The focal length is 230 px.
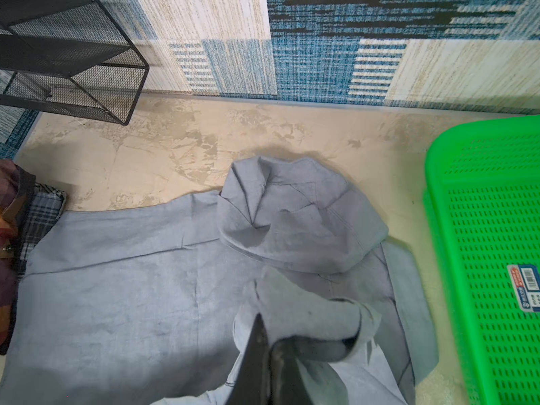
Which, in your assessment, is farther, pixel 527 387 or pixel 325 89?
pixel 325 89

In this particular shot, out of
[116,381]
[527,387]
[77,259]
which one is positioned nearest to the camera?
[527,387]

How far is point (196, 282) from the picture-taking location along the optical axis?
0.370 m

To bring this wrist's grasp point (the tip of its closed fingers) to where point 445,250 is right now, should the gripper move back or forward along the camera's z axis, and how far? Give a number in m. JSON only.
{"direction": "forward", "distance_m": 0.156}

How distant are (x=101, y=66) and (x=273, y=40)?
1.123ft

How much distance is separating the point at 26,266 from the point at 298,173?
1.616 feet

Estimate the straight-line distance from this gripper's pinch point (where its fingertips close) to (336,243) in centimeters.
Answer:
27.3

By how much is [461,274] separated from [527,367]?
165mm

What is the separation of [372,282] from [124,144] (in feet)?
1.746

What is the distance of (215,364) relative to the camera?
0.324 metres

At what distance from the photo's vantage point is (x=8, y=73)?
53.4 cm

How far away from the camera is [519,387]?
0.274m

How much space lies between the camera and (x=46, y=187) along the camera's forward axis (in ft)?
1.525

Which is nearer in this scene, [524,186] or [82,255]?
[524,186]

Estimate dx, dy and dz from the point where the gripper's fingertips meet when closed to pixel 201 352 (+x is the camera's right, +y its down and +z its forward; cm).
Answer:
(-9.8, 15.5, 23.7)

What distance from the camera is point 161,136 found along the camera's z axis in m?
0.473

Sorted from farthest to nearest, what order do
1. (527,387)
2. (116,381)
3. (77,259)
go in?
(77,259) → (116,381) → (527,387)

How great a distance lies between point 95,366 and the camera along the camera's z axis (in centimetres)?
34.6

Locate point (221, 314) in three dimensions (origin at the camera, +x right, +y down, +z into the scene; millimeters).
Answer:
(-73, 158, 345)

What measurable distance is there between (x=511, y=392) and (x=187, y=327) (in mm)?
419

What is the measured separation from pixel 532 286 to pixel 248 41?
53.0 centimetres

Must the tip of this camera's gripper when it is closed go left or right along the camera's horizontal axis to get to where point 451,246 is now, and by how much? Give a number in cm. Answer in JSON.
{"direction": "right", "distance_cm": 19.7}

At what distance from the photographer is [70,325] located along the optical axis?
0.372m

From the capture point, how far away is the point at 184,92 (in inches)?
20.46

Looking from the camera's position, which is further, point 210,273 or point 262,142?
point 262,142

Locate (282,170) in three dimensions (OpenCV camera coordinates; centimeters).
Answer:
(2.3, -5.3, 41.2)

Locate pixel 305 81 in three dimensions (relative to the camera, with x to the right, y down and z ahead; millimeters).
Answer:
(69, -217, 436)
